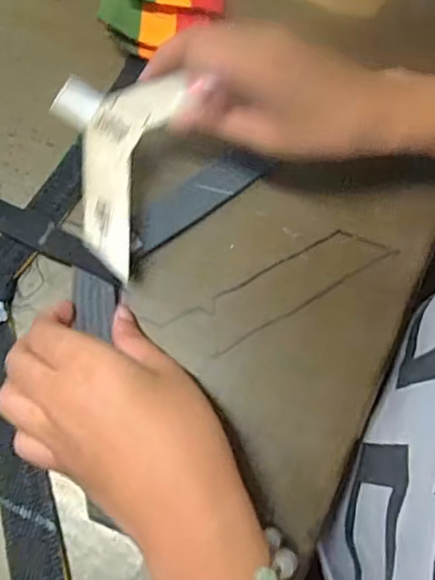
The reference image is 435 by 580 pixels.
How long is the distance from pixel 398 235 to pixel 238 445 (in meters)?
0.157

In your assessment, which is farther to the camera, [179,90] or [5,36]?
[5,36]

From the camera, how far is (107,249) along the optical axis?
33.3 cm

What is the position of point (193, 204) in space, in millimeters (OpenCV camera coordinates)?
(-16, -57, 373)

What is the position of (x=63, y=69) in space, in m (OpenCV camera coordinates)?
(-0.116, -0.164, 0.403)

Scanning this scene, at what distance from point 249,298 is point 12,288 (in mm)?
143

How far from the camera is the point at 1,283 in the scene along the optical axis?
355 millimetres

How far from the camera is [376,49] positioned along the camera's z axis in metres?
0.436

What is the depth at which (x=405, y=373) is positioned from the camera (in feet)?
1.144

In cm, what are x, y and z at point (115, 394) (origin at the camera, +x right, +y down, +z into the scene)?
(-4.6, 4.3, 27.5)

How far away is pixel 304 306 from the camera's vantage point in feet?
1.190

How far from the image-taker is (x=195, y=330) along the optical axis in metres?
0.356

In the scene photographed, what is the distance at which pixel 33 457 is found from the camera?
30.3cm

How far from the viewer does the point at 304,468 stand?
1.112 feet

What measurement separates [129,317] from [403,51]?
0.963 feet

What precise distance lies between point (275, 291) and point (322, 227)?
5.2cm

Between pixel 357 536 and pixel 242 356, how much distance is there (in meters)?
0.098

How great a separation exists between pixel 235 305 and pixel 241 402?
0.175 ft

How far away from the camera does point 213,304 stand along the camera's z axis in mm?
362
